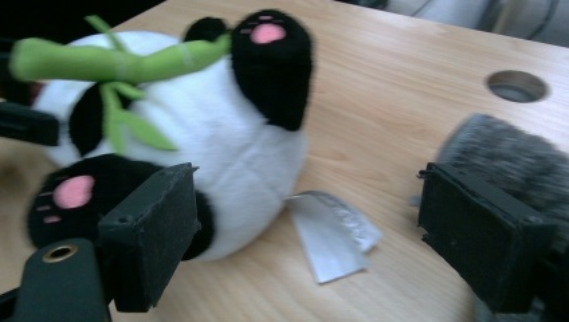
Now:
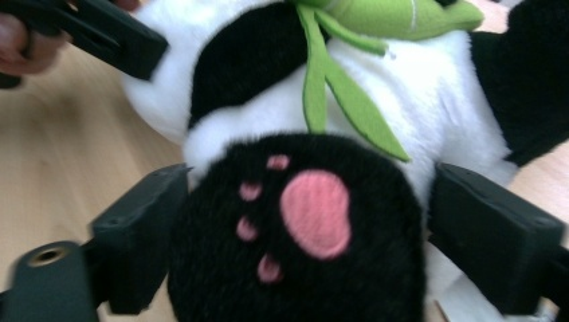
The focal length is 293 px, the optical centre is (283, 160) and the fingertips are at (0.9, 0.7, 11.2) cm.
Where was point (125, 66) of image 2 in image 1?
[40, 140]
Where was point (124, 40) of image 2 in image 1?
[32, 124]
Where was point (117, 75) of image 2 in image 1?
[39, 147]
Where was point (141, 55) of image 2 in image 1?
[46, 131]
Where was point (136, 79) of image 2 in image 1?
[51, 147]
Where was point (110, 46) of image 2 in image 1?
[20, 131]
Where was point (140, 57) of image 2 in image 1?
[45, 132]
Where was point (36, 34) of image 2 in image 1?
out of view
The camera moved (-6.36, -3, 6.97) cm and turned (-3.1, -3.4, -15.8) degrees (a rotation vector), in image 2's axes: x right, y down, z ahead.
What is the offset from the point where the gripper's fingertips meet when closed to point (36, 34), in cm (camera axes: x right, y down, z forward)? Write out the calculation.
In image 1: out of view, so can't triangulate
Estimated depth ~ 14.3 cm
Right of the camera ~ -12.2 cm
Down from the camera ~ -6.2 cm
Offset = (right, down, depth) - fingertips = (-12.2, -6.2, 14.3) - (0.9, 0.7, 11.2) = (-13.1, -6.9, 3.1) cm
Between the fingers? no
